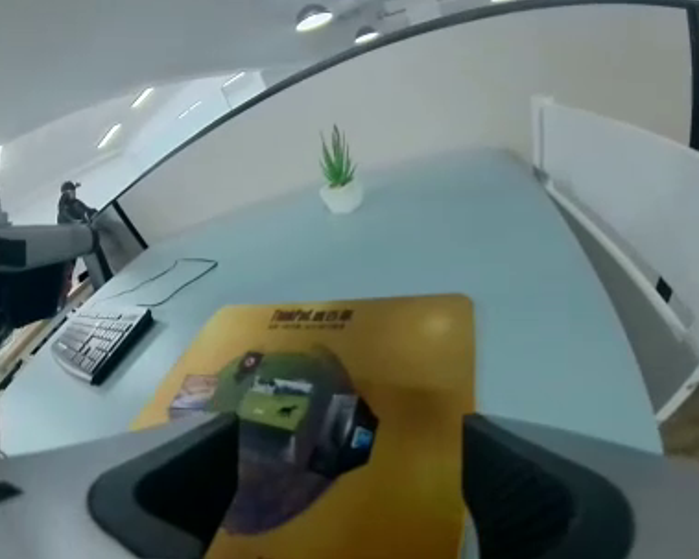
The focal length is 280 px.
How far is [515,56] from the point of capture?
37.7cm

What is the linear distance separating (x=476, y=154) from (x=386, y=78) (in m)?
0.23

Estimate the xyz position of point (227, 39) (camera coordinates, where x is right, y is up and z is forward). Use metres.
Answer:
(-1.815, 3.608, 3.164)

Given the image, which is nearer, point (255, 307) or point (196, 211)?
point (255, 307)

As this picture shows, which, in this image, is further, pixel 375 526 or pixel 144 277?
pixel 144 277

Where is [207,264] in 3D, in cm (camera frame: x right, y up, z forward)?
(-26.6, 2.7, 48.4)

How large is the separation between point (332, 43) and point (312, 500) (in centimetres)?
698.6

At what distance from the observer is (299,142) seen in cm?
60.9

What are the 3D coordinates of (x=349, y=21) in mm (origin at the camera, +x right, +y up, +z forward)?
(23, 5298, 4440)

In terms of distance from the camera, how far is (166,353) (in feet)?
0.96

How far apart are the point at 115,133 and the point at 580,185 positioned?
295.57 inches

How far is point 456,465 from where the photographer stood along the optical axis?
4.68 inches

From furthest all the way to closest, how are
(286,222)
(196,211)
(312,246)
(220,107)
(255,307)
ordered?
(220,107), (196,211), (286,222), (312,246), (255,307)

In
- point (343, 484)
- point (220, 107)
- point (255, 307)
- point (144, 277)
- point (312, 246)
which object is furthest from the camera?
point (220, 107)

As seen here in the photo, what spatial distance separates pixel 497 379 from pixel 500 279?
0.308 ft

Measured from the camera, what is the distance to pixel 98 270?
901mm

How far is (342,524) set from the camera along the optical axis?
0.11 meters

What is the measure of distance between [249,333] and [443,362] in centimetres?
18.6

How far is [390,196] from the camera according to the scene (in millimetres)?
429

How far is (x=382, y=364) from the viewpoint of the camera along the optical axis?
18.6 centimetres

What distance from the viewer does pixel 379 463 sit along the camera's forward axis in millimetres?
133

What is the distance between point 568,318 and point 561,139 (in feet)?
0.88

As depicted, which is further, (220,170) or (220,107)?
(220,107)
